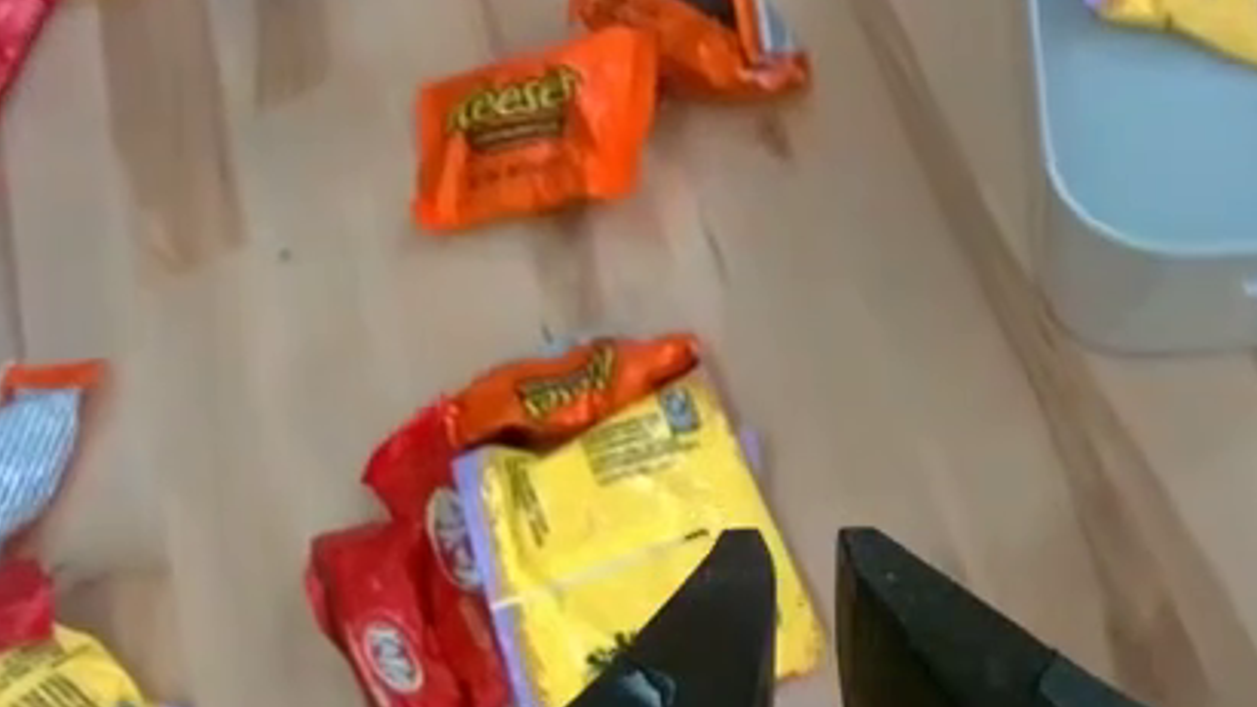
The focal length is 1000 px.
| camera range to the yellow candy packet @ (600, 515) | 0.25 m |
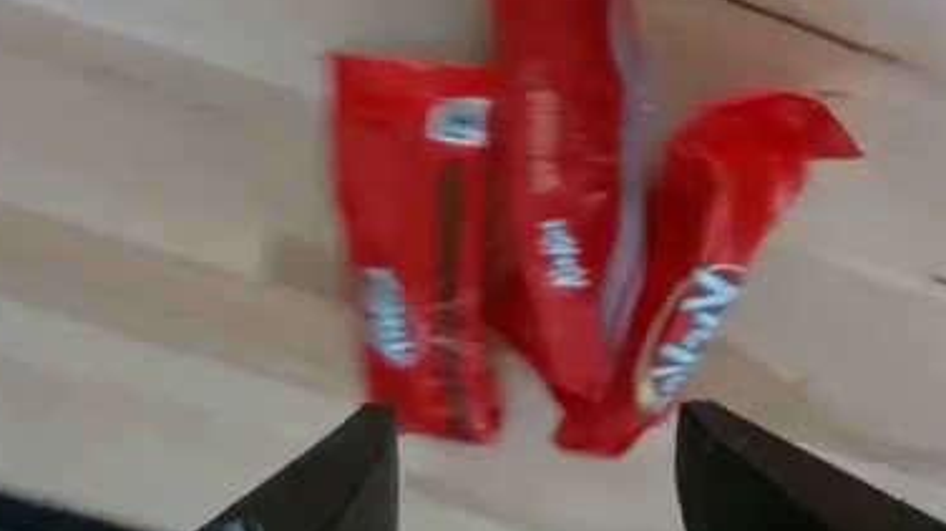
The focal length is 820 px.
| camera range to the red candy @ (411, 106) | 0.14 m |
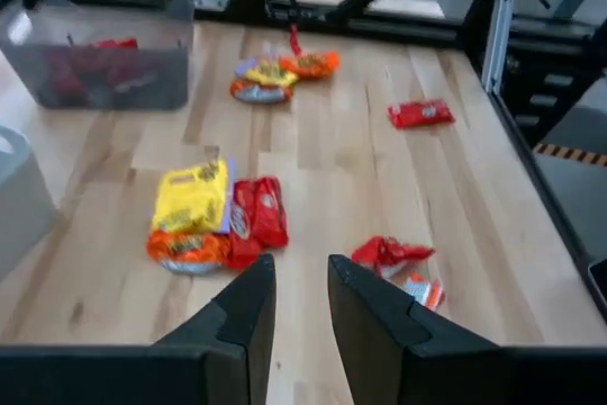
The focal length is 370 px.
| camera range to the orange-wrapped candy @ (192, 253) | 0.30 m |
